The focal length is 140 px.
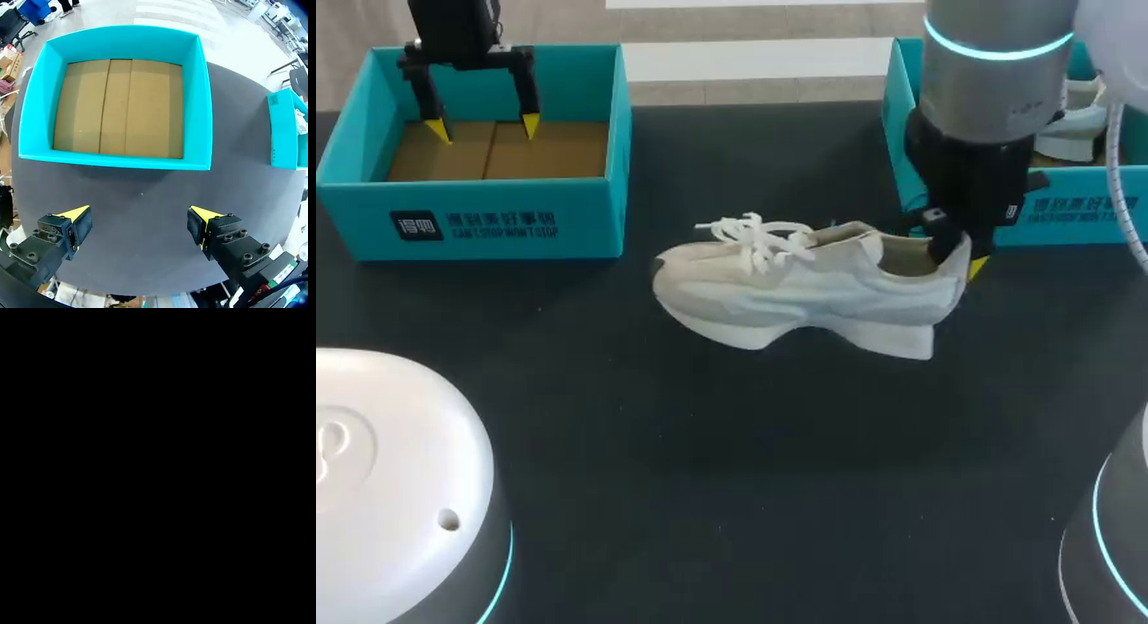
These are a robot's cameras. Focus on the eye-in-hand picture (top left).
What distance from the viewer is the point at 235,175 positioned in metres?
0.38

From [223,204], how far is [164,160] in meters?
0.28

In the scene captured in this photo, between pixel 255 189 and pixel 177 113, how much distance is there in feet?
1.33

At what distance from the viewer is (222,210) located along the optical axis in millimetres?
379

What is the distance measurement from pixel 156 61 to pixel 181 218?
0.47 metres

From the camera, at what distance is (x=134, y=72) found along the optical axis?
32.5cm

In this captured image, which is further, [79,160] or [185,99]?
[185,99]

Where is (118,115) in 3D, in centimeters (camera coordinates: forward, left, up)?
(32.6, 8.9, 9.7)

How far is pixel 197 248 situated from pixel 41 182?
56.6 cm

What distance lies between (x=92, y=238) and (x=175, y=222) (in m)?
0.26

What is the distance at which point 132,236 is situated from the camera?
1.139ft

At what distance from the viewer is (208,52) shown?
0.36m

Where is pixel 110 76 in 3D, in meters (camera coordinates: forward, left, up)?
(0.319, 0.115, 0.218)

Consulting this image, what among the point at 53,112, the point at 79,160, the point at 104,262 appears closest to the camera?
the point at 79,160

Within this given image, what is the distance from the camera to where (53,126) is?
0.988 ft

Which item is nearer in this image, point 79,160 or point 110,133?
point 79,160

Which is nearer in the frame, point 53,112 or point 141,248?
point 53,112

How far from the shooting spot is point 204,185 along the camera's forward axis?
1.200 ft

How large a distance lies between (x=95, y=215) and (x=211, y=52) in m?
0.66

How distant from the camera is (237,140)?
37.6 cm

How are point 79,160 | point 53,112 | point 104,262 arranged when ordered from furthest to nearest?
1. point 104,262
2. point 53,112
3. point 79,160

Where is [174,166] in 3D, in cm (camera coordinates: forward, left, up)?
(20.7, -3.1, -1.8)

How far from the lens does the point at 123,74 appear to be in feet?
1.06
